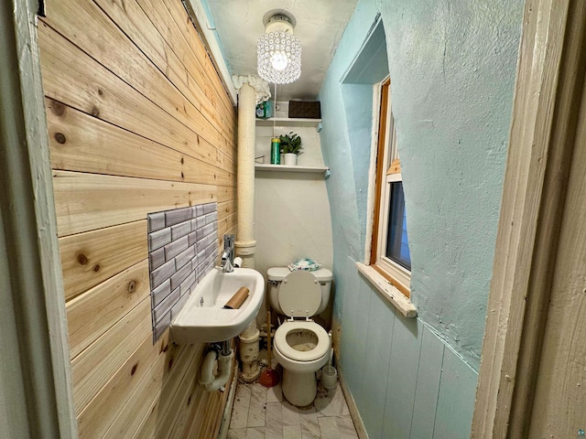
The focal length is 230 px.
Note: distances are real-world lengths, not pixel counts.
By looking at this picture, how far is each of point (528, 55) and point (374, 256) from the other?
48.5 inches

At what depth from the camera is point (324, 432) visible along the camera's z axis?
1.44 meters

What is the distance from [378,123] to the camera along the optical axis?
143 cm

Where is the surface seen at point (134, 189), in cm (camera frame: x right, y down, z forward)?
(-39, -7, 55)

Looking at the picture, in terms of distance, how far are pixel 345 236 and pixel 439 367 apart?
1076 millimetres

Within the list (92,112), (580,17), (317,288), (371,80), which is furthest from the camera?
(317,288)

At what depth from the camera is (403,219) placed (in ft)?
4.19

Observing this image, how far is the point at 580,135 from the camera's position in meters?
0.30

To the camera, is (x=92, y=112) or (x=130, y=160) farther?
(x=130, y=160)

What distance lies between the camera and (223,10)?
105 centimetres

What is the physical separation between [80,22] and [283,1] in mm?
926

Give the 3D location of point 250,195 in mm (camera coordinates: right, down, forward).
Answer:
(-321, -183, 1707)

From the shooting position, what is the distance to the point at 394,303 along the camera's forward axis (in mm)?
1006

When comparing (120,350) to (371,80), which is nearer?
(120,350)

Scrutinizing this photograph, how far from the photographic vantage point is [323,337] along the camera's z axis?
1.64m

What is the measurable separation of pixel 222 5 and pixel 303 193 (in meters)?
1.35

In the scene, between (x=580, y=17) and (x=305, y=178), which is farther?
(x=305, y=178)

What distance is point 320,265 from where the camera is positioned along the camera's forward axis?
6.91 ft

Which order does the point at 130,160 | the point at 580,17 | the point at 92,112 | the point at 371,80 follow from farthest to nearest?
the point at 371,80
the point at 130,160
the point at 92,112
the point at 580,17

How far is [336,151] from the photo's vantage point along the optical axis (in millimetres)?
1661

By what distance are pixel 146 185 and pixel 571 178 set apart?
0.83 m

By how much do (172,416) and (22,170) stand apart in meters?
0.87

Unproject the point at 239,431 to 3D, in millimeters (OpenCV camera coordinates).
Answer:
(-338, 1337, 1428)
